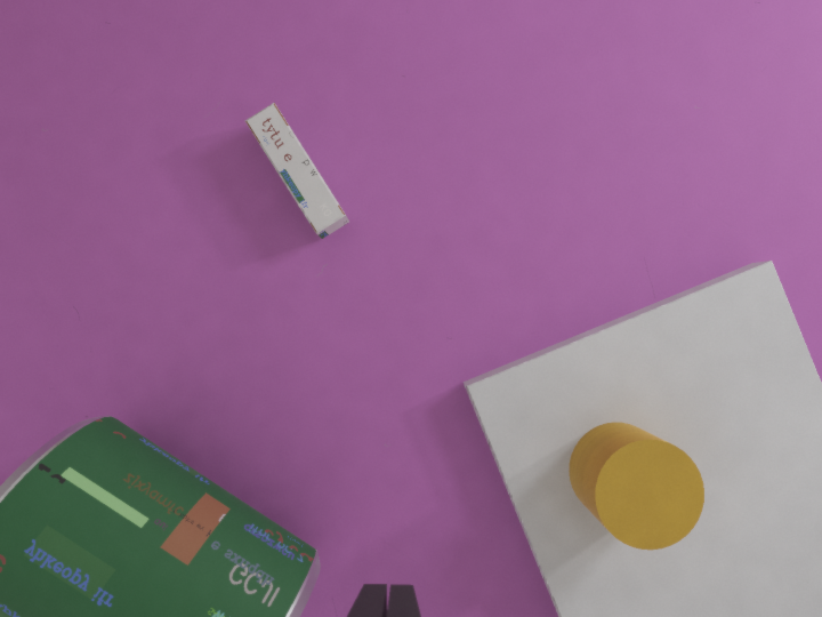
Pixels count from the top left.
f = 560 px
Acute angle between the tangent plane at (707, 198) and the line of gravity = 90 deg
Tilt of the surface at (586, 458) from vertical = 0 deg
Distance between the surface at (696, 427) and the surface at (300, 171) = 20.5 centimeters
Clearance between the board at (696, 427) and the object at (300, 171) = 9.0 centimeters
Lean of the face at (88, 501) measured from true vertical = 50 deg
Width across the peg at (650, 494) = 4.2 centimeters
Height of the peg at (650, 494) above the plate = 3.3 centimeters
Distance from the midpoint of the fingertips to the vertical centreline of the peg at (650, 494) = 9.7 centimeters
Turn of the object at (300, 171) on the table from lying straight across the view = 58 deg
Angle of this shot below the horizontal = 89 deg
